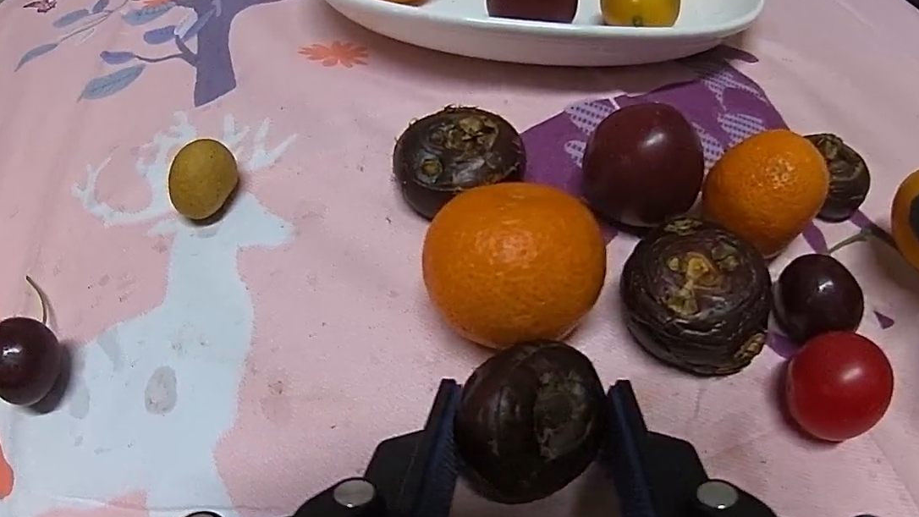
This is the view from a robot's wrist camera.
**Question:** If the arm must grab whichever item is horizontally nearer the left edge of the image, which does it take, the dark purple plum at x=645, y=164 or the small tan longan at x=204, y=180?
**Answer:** the small tan longan

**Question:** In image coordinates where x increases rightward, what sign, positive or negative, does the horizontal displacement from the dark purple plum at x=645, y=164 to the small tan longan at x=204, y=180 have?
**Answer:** negative

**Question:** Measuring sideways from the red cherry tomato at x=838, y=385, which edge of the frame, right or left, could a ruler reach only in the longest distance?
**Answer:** left

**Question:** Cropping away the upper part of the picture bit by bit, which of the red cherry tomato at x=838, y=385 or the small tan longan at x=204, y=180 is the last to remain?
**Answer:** the red cherry tomato

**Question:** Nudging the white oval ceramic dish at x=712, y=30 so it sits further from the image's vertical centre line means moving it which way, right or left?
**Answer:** right

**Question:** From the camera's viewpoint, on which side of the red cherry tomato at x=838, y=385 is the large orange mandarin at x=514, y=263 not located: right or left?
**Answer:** right

